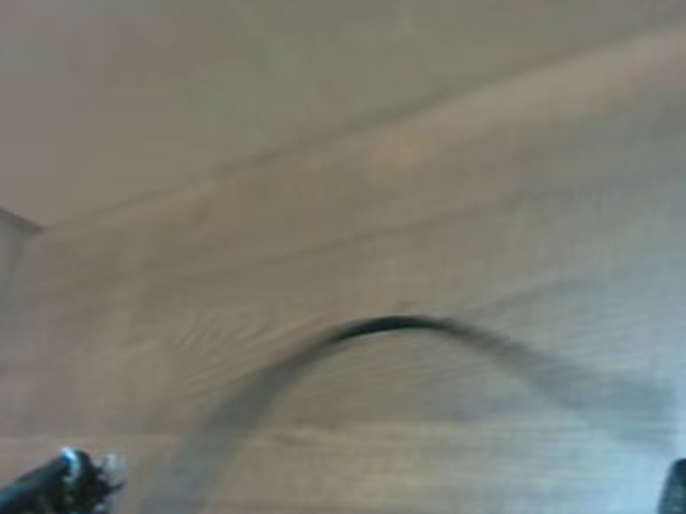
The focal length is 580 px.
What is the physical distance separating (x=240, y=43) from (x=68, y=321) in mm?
547

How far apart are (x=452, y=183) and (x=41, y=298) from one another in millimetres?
765

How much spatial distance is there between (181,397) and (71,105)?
409 mm

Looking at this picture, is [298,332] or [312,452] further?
[298,332]

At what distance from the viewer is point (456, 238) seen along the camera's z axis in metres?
0.579

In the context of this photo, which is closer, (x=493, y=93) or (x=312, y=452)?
(x=312, y=452)

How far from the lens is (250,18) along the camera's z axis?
2.034 feet

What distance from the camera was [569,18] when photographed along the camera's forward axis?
560 millimetres

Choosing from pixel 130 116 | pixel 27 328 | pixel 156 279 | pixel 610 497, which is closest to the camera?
pixel 610 497

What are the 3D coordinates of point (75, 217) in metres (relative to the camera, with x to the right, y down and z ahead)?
(-0.474, -0.070, 1.069)

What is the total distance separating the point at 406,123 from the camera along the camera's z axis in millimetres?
692

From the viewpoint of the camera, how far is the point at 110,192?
38.42 inches

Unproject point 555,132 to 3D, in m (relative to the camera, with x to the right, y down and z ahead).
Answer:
(0.215, -0.126, 0.565)

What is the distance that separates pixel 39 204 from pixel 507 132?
83.1 cm

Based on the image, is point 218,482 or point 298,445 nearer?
point 298,445

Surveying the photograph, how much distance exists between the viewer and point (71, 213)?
105.7 cm

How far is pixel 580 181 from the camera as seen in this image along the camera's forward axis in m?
0.526

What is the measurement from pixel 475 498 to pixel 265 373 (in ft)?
0.929

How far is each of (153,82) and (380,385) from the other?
1.517 feet

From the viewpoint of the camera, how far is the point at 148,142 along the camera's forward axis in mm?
841

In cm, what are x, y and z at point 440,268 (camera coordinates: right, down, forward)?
(9.9, 1.2, 57.5)

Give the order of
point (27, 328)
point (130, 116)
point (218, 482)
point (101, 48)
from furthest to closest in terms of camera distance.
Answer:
point (27, 328) → point (130, 116) → point (101, 48) → point (218, 482)

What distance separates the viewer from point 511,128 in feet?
1.964
